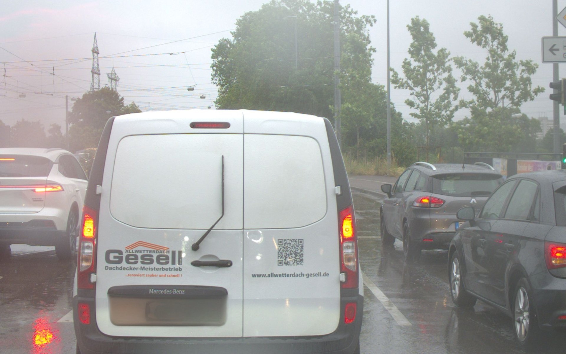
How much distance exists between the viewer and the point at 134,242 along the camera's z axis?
5787mm

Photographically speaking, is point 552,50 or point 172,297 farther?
point 552,50

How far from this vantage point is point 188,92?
5.82 m

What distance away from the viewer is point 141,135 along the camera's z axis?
5861 mm

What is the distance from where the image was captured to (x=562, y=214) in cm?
733

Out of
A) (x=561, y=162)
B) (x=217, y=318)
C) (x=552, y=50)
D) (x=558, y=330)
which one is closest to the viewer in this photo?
(x=217, y=318)

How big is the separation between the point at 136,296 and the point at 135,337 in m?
0.24

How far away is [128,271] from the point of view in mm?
5784

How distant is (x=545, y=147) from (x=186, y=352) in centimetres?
1883

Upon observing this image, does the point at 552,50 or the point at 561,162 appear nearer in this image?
the point at 552,50

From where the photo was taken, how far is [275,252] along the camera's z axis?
5781 millimetres

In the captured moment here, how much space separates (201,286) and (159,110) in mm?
1028

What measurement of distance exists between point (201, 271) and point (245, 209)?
44 cm

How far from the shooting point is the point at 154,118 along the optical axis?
5.85 meters

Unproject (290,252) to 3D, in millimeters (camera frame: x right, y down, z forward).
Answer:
(52, 449, 5792)

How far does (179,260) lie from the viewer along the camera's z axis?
5.75 metres

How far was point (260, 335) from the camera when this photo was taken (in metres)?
5.76

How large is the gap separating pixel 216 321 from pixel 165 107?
125cm

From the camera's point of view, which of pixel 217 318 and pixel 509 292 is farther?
pixel 509 292

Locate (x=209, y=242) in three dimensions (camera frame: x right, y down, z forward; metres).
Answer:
(-0.41, 0.39, 5.77)

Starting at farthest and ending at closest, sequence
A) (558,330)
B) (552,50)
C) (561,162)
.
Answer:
(561,162)
(552,50)
(558,330)

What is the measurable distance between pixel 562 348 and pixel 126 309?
11.1 ft

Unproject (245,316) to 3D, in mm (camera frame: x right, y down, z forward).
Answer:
(-204, 806, 5736)
